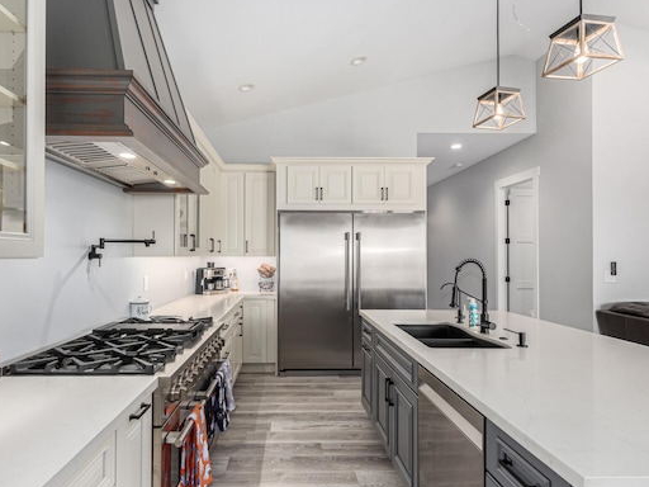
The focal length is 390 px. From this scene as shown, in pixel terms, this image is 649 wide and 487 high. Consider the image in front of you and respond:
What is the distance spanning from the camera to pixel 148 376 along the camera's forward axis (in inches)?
56.4

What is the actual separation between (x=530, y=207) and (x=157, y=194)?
538 centimetres

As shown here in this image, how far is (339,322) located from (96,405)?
3.35 meters

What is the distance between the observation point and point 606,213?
4.21 metres

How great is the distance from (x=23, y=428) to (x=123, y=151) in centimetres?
107

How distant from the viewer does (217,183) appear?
4299 millimetres

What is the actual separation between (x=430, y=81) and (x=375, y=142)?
1029 millimetres

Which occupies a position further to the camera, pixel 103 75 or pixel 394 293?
pixel 394 293

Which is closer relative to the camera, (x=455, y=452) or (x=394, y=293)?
(x=455, y=452)

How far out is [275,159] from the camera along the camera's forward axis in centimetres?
430

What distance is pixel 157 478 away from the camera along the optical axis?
1.41 meters

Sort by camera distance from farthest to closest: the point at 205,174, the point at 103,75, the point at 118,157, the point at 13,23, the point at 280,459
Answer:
the point at 205,174
the point at 280,459
the point at 118,157
the point at 103,75
the point at 13,23

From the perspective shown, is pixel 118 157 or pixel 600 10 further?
pixel 600 10

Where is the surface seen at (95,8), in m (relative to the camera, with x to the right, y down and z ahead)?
(-0.89, -0.92, 1.50)

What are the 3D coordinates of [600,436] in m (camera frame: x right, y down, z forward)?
(0.66, 0.46, 0.98)

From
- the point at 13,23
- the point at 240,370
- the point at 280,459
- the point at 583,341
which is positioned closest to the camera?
the point at 13,23

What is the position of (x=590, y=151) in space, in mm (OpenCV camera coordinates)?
(2696, -934, 4257)

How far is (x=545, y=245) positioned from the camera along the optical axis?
4.93m

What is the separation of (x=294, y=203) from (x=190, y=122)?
169 centimetres

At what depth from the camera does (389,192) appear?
447 centimetres

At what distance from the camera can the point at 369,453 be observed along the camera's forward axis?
263cm

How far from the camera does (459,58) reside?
4.88 m

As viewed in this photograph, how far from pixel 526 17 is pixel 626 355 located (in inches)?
147
